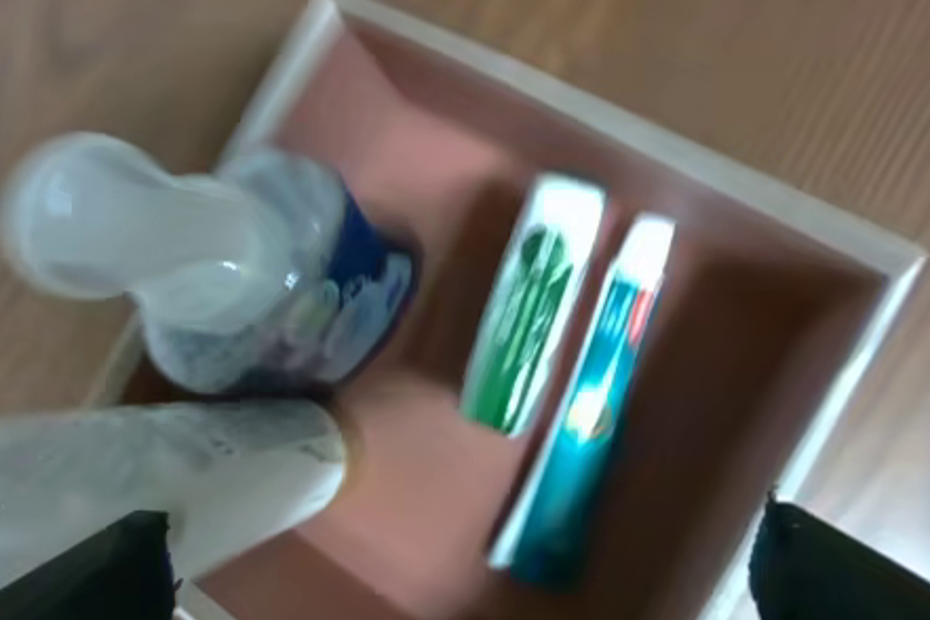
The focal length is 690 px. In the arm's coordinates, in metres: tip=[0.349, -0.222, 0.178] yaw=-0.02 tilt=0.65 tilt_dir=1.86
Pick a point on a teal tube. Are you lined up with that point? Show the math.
Teal tube: pixel (587, 437)
Where the gripper would land if it went straight down: (546, 460)
Offset right in the picture ≈ 0.015 m
Offset up in the picture ≈ 0.009 m
Picture right, in the arm's axes = (cos(yaw), sin(yaw)) = (cos(-0.02), sin(-0.02)) = (1.000, -0.020)
Picture up, in the arm's axes = (-sin(yaw), cos(yaw)) = (0.020, 1.000)
Move = offset right · picture right + offset up · picture up = 0.015 · (1.000, -0.020) + 0.009 · (0.020, 1.000) = (0.015, 0.009) m
Goal = tip + move = (0.349, -0.222) + (0.015, 0.009) = (0.364, -0.213) m
Length of the move = √(0.015² + 0.009²) = 0.017 m
Lined up (within 0.02 m)? 0.017 < 0.02, so yes
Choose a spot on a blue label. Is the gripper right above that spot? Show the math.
Blue label: pixel (361, 252)
Where the gripper would land if it went straight down: (546, 460)
Offset right in the picture ≈ -0.054 m
Offset up in the picture ≈ 0.070 m
Picture right, in the arm's axes = (cos(yaw), sin(yaw)) = (cos(-0.02), sin(-0.02)) = (1.000, -0.020)
Picture up, in the arm's axes = (-sin(yaw), cos(yaw)) = (0.020, 1.000)
Move = offset right · picture right + offset up · picture up = -0.054 · (1.000, -0.020) + 0.070 · (0.020, 1.000) = (-0.053, 0.071) m
Goal = tip + move = (0.349, -0.222) + (-0.053, 0.071) = (0.296, -0.151) m
Length of the move = √((-0.053)² + 0.071²) = 0.089 m
Lined up (within 0.02 m)? 0.089 ≥ 0.02, so no
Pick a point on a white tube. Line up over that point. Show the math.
White tube: pixel (85, 488)
Where the gripper would land if it went straight down: (546, 460)
Offset right in the picture ≈ -0.094 m
Offset up in the picture ≈ 0.000 m
Picture right, in the arm's axes = (cos(yaw), sin(yaw)) = (cos(-0.02), sin(-0.02)) = (1.000, -0.020)
Picture up, in the arm's axes = (-sin(yaw), cos(yaw)) = (0.020, 1.000)
Move = offset right · picture right + offset up · picture up = -0.094 · (1.000, -0.020) + 0.000 · (0.020, 1.000) = (-0.094, 0.002) m
Goal = tip + move = (0.349, -0.222) + (-0.094, 0.002) = (0.255, -0.220) m
Length of the move = √((-0.094)² + 0.002²) = 0.094 m
Already lined up (within 0.02 m)? 0.094 ≥ 0.02, so no
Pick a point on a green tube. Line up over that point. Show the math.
Green tube: pixel (532, 300)
Where the gripper would land if it went straight down: (546, 460)
Offset right in the picture ≈ 0.000 m
Offset up in the picture ≈ 0.055 m
Picture right, in the arm's axes = (cos(yaw), sin(yaw)) = (cos(-0.02), sin(-0.02)) = (1.000, -0.020)
Picture up, in the arm's axes = (-sin(yaw), cos(yaw)) = (0.020, 1.000)
Move = offset right · picture right + offset up · picture up = 0.000 · (1.000, -0.020) + 0.055 · (0.020, 1.000) = (0.001, 0.055) m
Goal = tip + move = (0.349, -0.222) + (0.001, 0.055) = (0.350, -0.167) m
Length of the move = √(0.001² + 0.055²) = 0.055 m
Already lined up (within 0.02 m)? 0.055 ≥ 0.02, so no
